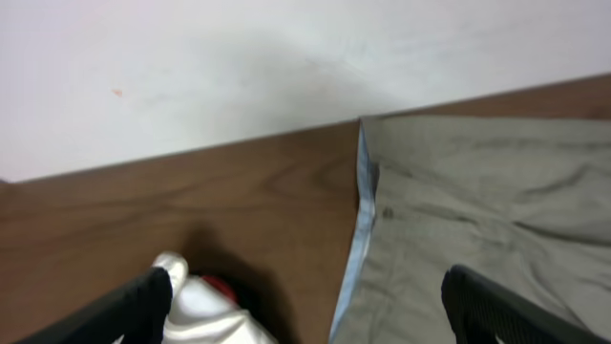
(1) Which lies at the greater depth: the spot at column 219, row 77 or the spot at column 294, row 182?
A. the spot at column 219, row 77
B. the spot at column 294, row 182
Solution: B
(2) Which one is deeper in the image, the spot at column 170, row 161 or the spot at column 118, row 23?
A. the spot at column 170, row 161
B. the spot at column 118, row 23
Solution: A
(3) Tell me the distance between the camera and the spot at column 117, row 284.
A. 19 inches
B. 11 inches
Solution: A
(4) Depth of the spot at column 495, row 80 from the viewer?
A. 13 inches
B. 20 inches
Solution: B
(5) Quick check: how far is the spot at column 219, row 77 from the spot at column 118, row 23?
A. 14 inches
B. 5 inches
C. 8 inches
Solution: B
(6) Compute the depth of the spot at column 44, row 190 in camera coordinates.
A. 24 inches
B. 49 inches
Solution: A
